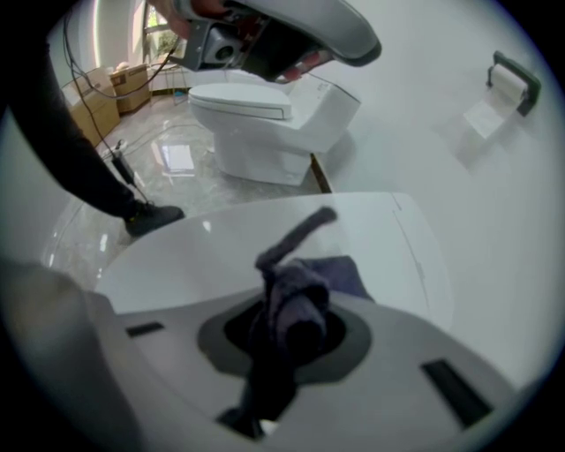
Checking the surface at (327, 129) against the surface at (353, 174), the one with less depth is the surface at (327, 129).
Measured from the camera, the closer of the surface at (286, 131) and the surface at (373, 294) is the surface at (373, 294).
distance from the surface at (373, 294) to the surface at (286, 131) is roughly 23.8 in
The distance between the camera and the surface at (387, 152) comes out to 18.9 in.
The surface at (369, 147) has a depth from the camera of 22.1 in.
